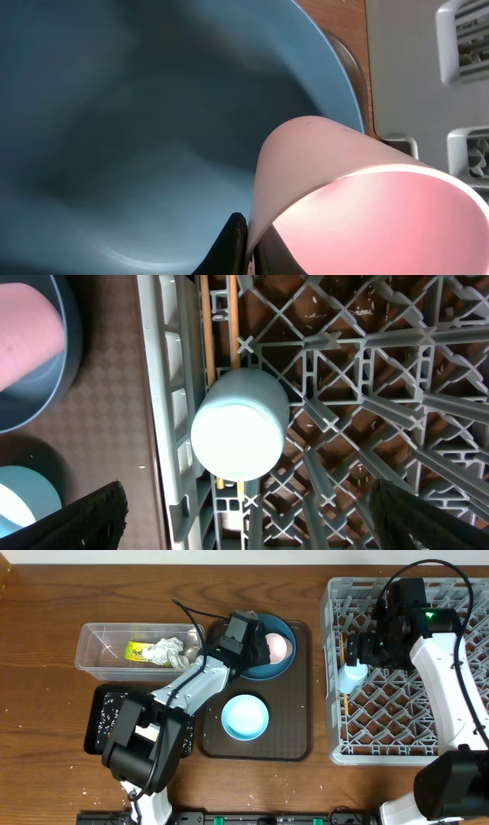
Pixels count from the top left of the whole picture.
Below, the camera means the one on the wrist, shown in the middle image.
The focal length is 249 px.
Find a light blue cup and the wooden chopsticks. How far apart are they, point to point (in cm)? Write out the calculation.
Light blue cup: at (238, 431), depth ≈ 14.6 cm
Wooden chopsticks: at (206, 337), depth ≈ 21.7 cm
Difference in the image plane ≈ 8.2 cm
Depth difference = 21.7 - 14.6 = 7.1 cm
Total distance = sqrt(difference in the image plane^2 + depth difference^2) = sqrt(8.2^2 + 7.1^2) = 10.8 cm
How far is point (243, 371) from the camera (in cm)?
20.5
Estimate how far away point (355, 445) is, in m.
0.235
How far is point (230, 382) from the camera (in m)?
0.170
